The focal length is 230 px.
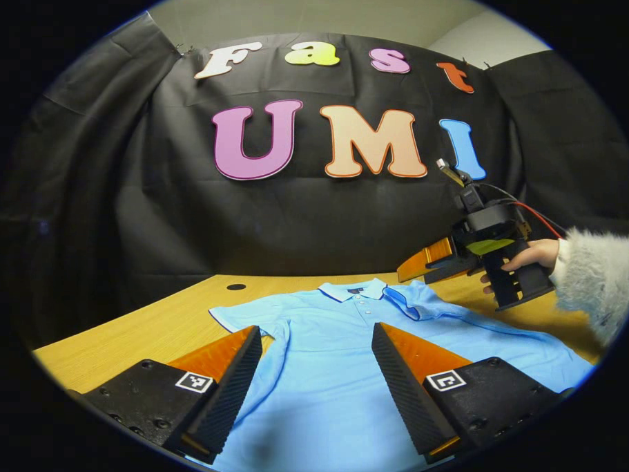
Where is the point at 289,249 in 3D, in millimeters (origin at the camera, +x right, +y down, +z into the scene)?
(-75, 47, 661)

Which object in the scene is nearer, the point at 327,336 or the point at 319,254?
the point at 327,336

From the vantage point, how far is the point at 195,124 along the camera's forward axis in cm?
62.3

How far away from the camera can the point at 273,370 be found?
0.199m

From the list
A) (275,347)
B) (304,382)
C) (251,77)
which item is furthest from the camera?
(251,77)

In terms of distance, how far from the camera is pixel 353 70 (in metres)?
0.606

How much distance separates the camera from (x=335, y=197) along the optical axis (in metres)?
0.644

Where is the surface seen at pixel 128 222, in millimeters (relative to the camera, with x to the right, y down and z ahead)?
(-715, -57, 621)

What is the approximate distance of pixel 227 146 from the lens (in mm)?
632

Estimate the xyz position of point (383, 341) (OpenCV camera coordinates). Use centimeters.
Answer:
(4.3, 7.5, 11.9)

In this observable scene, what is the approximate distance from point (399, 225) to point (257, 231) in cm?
43.8

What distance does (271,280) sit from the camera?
620mm

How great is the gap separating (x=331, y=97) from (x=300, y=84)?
13.1 cm

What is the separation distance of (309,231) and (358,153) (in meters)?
0.316

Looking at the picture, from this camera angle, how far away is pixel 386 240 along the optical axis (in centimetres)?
65.2

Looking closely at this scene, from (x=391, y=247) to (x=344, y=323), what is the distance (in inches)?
16.00

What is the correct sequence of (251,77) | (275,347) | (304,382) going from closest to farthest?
(304,382) → (275,347) → (251,77)

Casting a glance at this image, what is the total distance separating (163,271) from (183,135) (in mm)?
563

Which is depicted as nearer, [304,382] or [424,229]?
[304,382]

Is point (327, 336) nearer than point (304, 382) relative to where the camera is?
No

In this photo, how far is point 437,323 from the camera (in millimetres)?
279

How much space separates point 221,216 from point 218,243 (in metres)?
0.099

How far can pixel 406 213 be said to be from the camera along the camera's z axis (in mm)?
642
